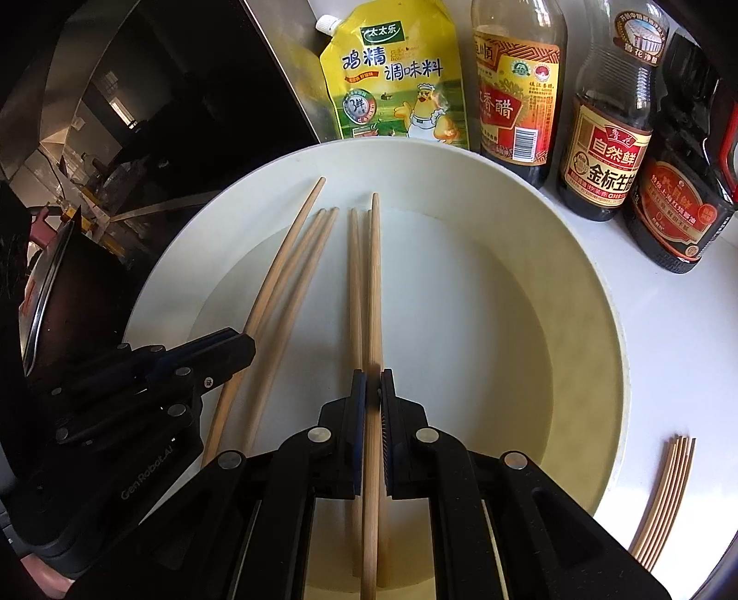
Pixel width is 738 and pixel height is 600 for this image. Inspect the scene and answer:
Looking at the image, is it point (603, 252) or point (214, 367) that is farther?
point (603, 252)

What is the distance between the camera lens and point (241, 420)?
6.27 inches

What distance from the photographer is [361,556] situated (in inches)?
4.33

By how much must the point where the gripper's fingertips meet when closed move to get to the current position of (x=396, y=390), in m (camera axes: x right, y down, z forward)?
(0.013, 0.004, 0.018)

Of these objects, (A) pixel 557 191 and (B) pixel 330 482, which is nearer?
(B) pixel 330 482

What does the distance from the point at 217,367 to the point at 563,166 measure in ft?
0.902

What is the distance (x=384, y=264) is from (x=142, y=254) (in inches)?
12.39

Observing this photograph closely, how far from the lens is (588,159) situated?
13.6cm

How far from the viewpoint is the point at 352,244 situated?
0.190 meters

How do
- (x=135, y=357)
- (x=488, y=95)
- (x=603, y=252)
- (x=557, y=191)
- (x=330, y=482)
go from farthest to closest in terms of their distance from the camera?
(x=557, y=191) > (x=603, y=252) > (x=488, y=95) > (x=135, y=357) > (x=330, y=482)

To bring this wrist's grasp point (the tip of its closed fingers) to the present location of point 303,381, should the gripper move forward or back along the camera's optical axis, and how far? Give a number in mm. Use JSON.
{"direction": "forward", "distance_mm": 33}

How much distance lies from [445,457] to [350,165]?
0.582 feet

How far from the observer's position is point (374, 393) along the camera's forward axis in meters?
0.125

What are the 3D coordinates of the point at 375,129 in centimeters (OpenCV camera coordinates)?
(0.4, -17.2, 22.5)

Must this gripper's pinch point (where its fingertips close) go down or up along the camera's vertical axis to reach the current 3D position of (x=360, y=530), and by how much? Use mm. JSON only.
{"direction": "down", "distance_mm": 77}

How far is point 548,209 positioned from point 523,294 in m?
0.058

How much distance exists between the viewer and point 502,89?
0.413 ft

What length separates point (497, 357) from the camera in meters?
0.140

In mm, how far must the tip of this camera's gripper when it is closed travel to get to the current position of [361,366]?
26

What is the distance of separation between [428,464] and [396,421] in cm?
2.0

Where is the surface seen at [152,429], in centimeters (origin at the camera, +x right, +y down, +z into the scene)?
(-7.0, 3.7, 6.5)

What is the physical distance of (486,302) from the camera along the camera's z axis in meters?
0.153

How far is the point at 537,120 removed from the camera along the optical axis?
0.438 ft

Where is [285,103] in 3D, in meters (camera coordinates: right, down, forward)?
(-0.070, -0.174, 0.180)

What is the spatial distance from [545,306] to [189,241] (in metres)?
0.244

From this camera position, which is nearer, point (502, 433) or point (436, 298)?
point (502, 433)

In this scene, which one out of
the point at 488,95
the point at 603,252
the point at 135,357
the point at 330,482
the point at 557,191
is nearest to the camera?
the point at 330,482
